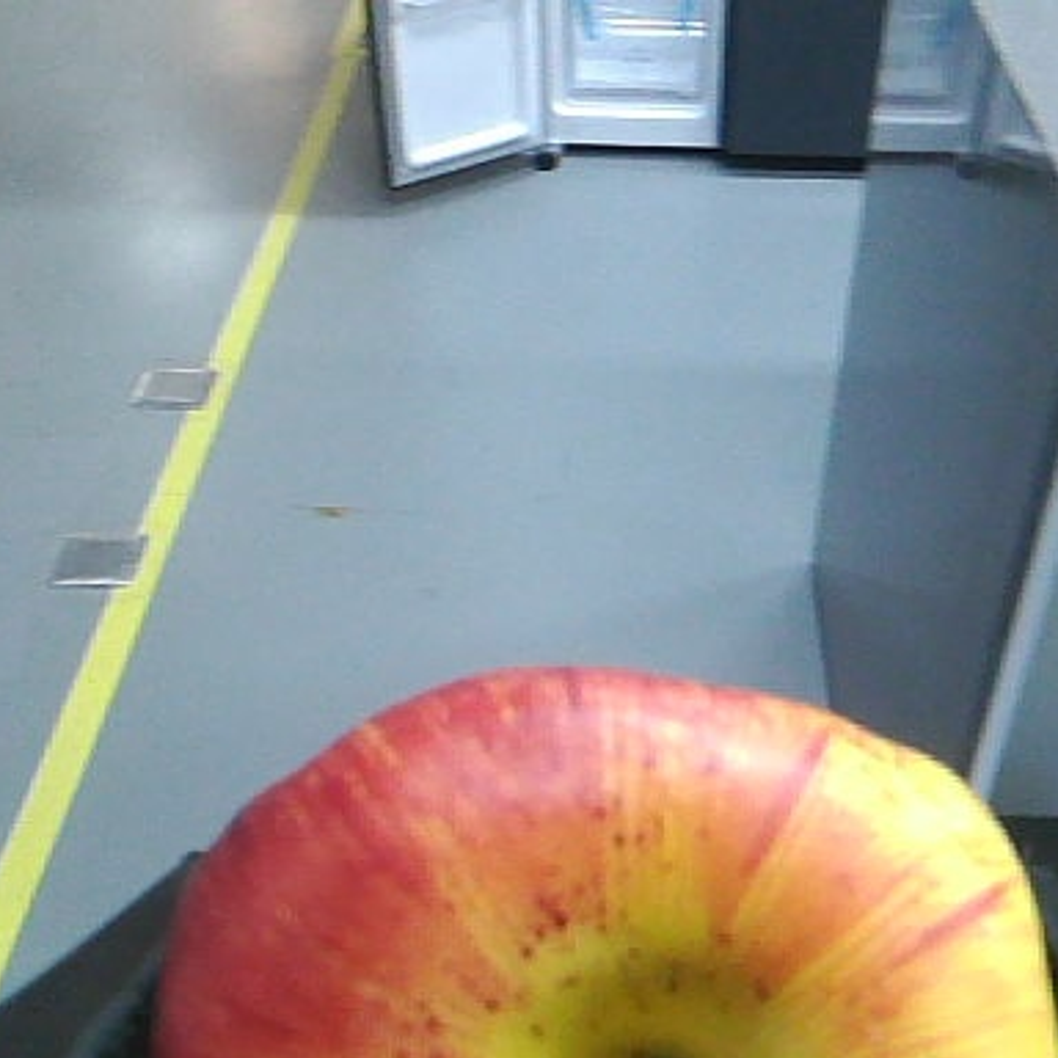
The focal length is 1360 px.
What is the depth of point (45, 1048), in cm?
8.4
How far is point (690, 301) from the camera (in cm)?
251.5
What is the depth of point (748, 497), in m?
2.092
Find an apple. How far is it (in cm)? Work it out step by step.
Position in the image: (607, 993)
Edge pixels: (161, 996), (1051, 996)
Apparent size = 1051 − 161 = 890 px
Physical size ≈ 5.8 cm
Distance = focal length × physical size ÷ apparent size = 1360 × 5.8 ÷ 890 = 8.9 cm
